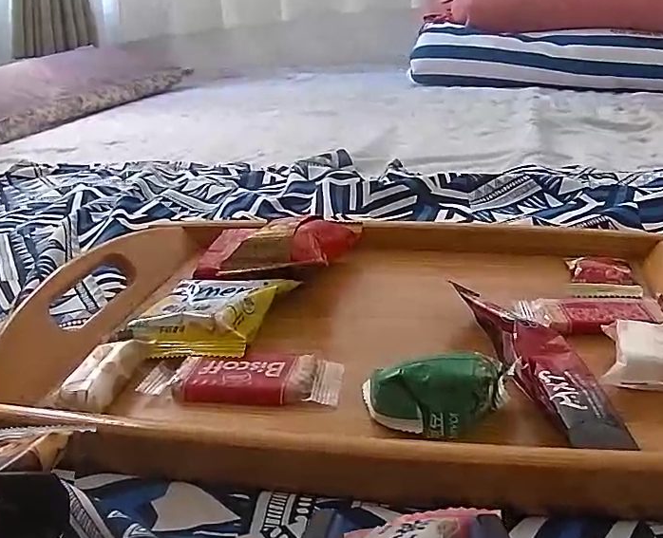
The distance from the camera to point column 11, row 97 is 1409 mm.
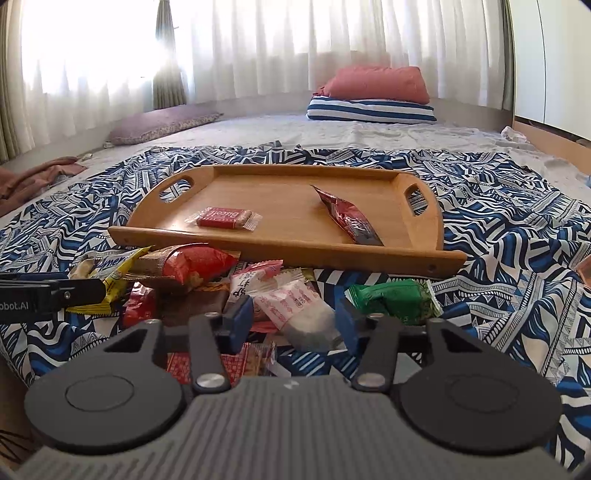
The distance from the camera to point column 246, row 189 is 412 mm.
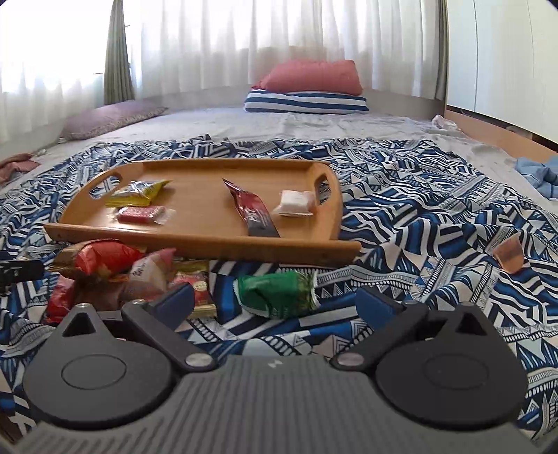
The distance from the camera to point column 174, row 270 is 213 mm.
